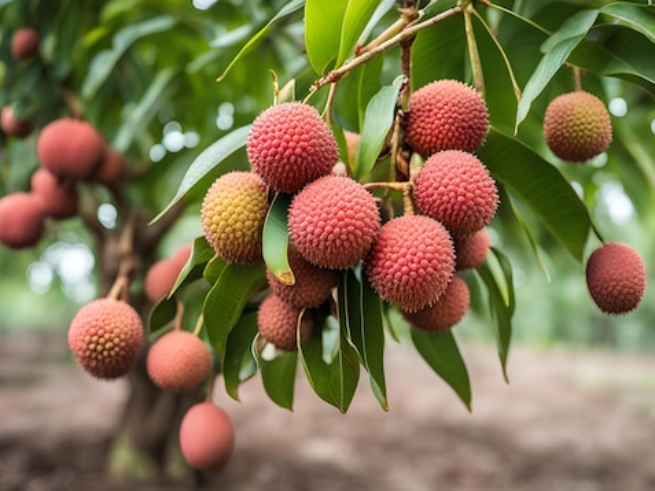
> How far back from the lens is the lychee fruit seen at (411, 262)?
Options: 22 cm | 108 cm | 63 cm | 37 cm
37 cm
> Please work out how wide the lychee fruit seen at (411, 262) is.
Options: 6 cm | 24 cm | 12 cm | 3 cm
3 cm
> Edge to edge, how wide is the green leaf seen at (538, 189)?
2 cm
